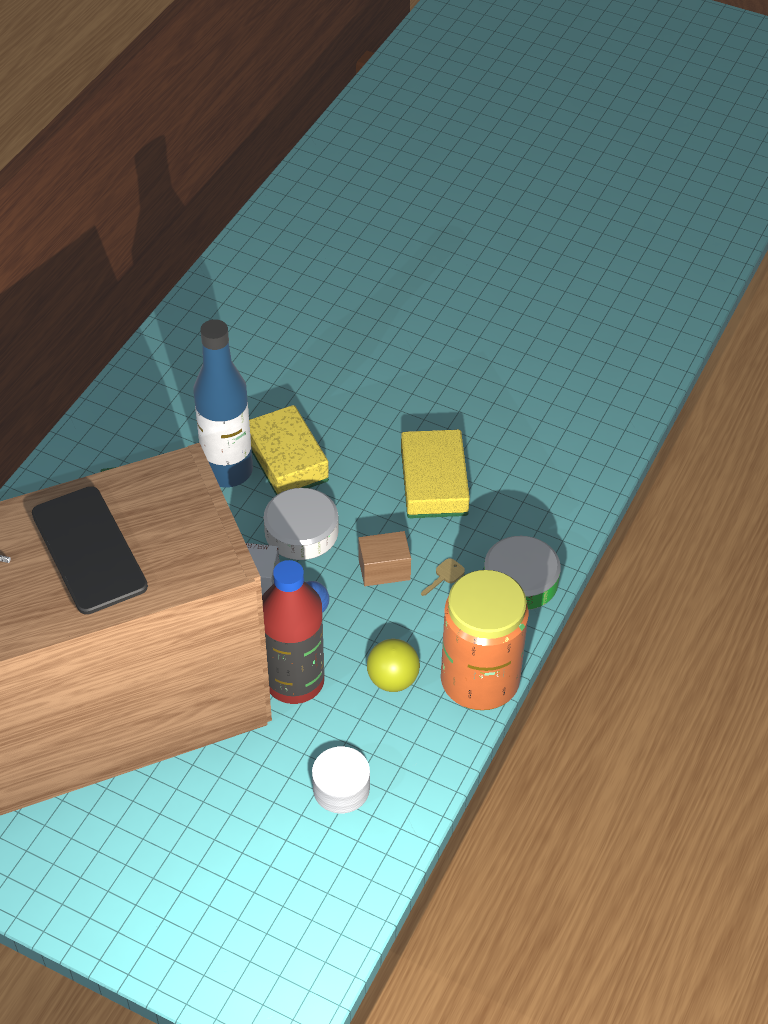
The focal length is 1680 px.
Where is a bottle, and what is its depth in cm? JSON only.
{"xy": [222, 409], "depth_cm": 188.5}
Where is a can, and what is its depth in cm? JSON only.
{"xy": [527, 567], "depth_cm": 187.2}
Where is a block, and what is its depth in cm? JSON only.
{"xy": [384, 558], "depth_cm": 187.1}
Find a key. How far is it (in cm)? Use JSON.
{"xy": [446, 574], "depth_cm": 190.4}
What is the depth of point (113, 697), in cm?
163.4
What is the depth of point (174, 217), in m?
2.410
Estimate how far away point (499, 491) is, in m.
1.988
